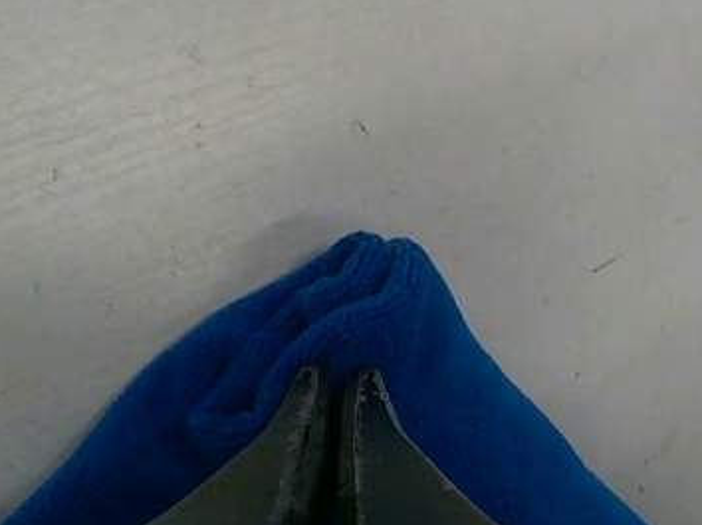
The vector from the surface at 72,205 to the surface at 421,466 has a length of 9.5 cm.
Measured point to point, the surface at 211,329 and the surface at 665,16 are 16.4 cm apart.
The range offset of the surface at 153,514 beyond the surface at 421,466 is 5.9 cm.
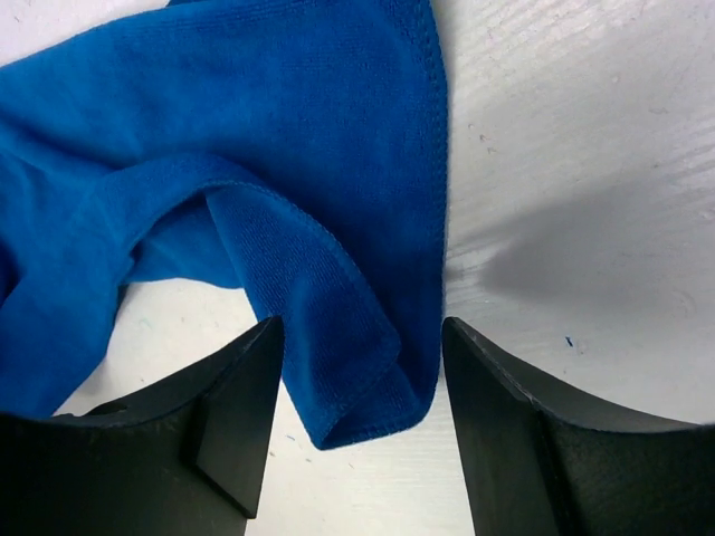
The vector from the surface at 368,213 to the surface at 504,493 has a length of 10.9 cm.
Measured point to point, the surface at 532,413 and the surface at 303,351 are 9.9 cm apart.
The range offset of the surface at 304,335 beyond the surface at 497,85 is 2.8 cm.
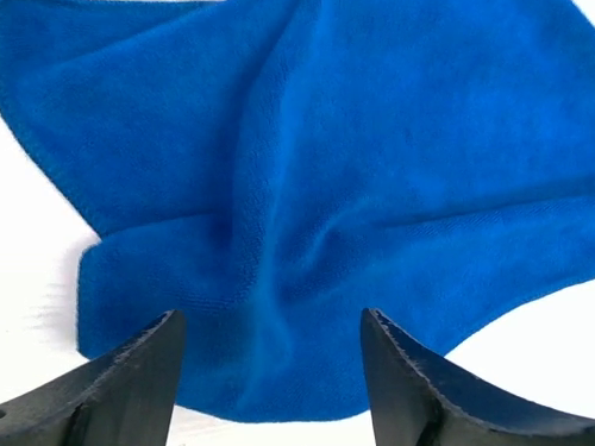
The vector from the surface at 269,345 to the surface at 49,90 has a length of 13.9 cm.
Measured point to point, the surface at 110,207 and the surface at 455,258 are 17.7 cm apart.
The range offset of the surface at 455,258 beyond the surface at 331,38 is 4.1 cm.
